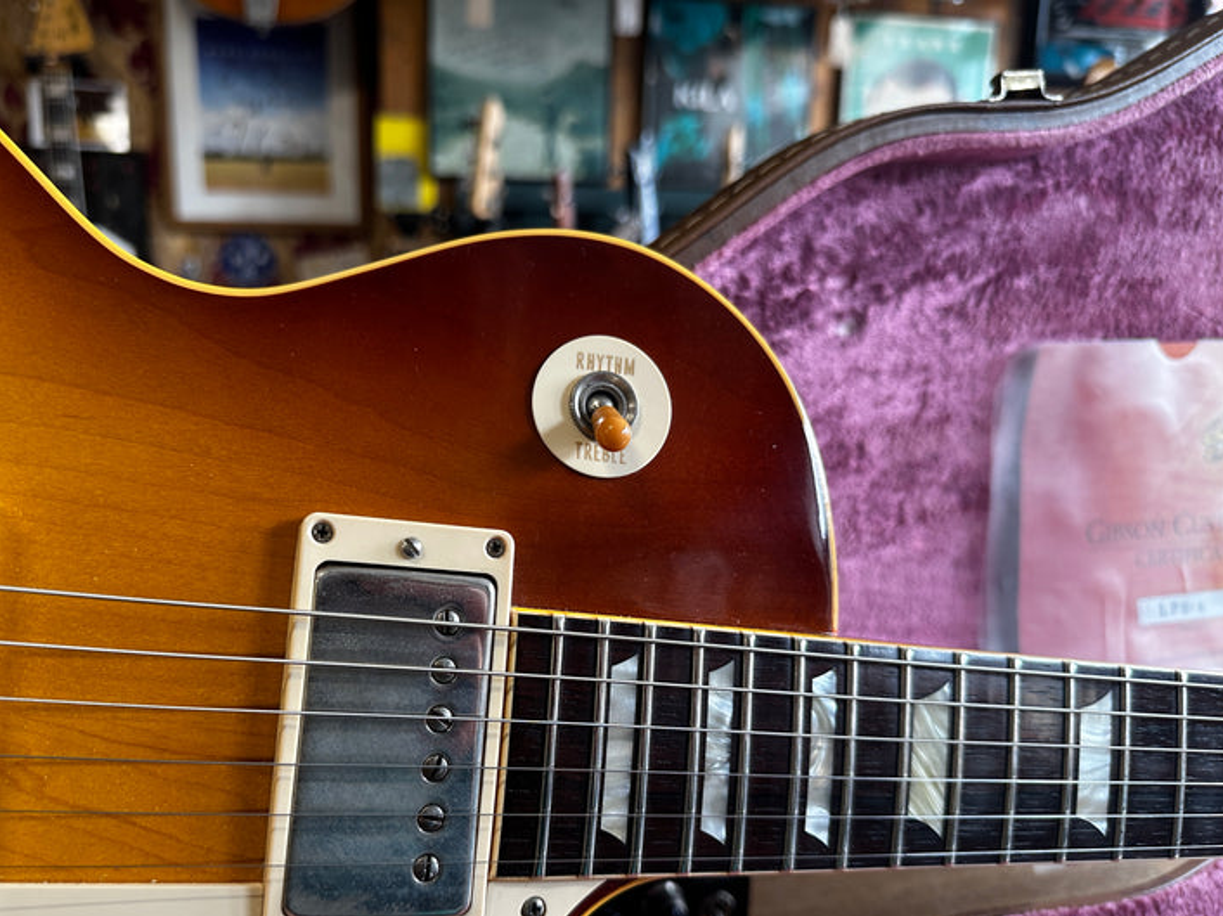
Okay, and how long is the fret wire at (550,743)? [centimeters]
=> I'd guess 5.5 centimeters.
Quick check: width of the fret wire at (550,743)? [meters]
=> The fret wire at (550,743): about 0.002 meters.
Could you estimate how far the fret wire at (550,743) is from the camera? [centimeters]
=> Its depth is about 28.6 centimeters.
